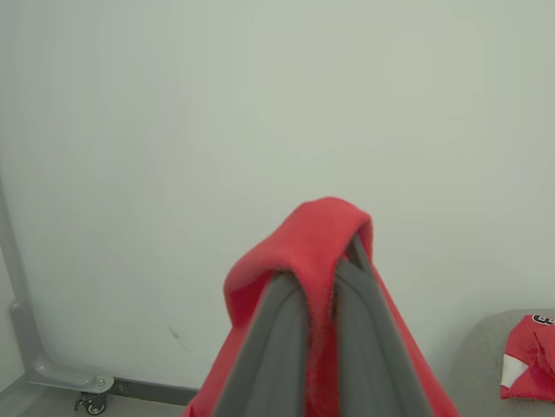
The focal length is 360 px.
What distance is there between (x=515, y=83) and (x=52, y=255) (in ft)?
2.84

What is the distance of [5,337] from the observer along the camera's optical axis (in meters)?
0.75

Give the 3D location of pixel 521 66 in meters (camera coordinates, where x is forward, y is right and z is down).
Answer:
(0.441, 0.317, -0.185)

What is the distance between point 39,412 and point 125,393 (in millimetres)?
178

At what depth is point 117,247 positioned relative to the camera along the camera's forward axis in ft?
2.33

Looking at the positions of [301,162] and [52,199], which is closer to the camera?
[301,162]

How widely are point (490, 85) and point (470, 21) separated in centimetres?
8.7

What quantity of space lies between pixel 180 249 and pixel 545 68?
62.7 centimetres

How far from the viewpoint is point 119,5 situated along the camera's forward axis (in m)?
0.56

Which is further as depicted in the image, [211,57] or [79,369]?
[79,369]

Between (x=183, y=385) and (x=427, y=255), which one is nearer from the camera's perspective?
(x=427, y=255)

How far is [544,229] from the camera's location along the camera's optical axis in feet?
1.61

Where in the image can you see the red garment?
[295,240]

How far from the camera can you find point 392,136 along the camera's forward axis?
20.22 inches

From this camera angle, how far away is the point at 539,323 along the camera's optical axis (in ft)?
1.26

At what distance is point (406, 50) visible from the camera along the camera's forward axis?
475mm

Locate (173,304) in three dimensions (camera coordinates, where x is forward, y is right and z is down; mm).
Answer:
(716, -201, 186)

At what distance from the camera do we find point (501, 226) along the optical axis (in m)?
0.51
